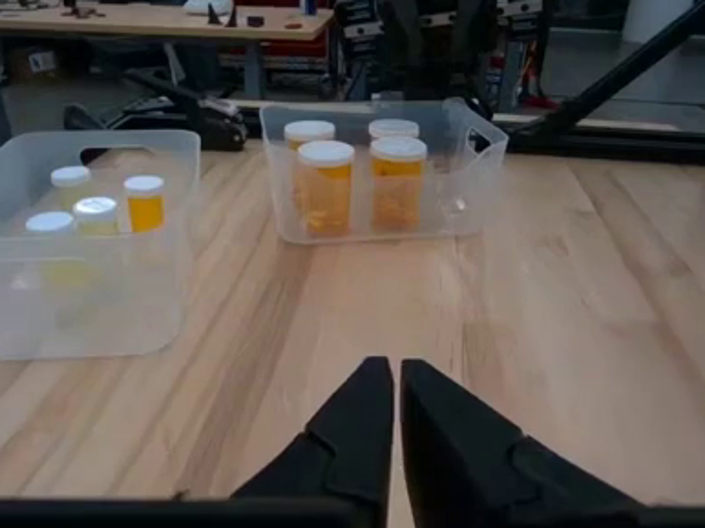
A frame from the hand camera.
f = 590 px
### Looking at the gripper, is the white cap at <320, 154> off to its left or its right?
left

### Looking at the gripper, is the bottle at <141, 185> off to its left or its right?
left

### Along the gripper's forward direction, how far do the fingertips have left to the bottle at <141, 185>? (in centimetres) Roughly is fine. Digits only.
32

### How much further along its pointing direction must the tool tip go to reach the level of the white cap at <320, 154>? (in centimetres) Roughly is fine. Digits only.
38

